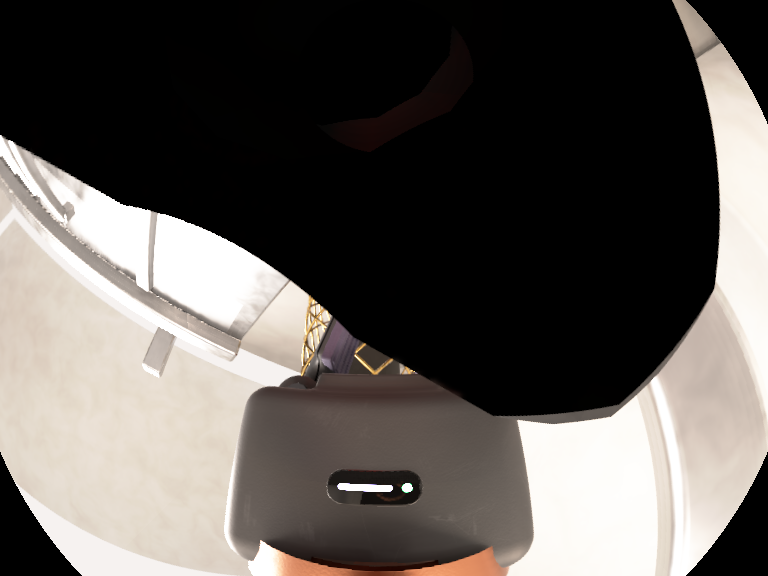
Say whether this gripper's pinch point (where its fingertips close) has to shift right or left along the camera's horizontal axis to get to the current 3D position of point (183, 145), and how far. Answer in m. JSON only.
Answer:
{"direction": "left", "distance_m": 0.019}

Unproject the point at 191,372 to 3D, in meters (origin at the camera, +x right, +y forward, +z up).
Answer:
(-2.554, 2.524, -1.121)

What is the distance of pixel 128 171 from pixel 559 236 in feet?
0.207

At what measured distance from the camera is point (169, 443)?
5.970 ft

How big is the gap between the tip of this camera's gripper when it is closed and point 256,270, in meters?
0.489

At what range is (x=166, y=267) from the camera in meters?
0.511

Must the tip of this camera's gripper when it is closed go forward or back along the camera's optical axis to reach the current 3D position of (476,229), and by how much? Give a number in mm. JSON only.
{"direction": "back", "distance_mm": 94}

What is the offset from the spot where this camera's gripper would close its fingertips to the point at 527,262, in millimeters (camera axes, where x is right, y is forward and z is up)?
(30, -90, -14)

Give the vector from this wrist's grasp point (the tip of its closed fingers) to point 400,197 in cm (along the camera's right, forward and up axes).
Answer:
(0.4, -10.2, -0.6)

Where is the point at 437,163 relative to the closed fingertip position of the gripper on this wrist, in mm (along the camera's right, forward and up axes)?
(9, -102, -1)

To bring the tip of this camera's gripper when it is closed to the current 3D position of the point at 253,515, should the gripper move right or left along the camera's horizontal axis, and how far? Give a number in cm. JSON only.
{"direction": "left", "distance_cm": 2.6}

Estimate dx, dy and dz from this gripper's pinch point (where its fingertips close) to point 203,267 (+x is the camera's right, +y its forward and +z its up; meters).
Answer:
(-0.450, 0.381, 0.032)

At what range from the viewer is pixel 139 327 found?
2.182m

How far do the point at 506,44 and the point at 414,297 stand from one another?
0.035 m

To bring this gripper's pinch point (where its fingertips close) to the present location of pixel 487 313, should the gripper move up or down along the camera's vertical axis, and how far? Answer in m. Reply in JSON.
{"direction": "down", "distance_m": 0.024}

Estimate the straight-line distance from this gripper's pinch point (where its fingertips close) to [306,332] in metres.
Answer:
0.697

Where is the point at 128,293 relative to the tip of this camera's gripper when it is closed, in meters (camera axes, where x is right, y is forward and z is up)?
(-0.818, 0.374, -0.037)

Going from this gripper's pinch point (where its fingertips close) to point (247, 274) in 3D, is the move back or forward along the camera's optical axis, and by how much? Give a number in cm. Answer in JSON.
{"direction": "forward", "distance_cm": 40.1}

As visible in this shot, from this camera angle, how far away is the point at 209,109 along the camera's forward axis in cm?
1.3

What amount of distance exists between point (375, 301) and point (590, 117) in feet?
0.115
